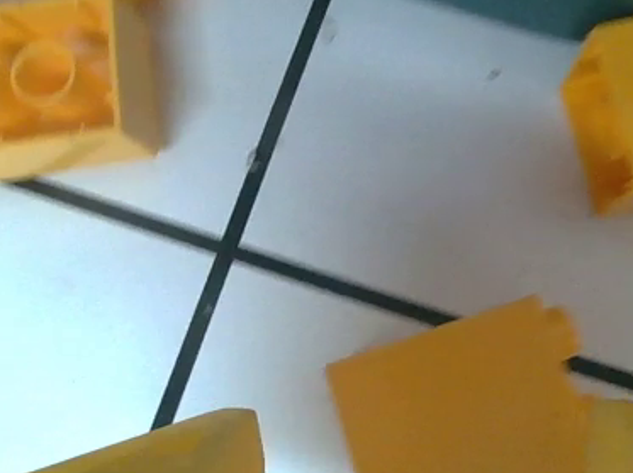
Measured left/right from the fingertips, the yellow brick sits 0.6 cm to the right.
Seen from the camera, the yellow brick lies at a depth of 11.5 cm.
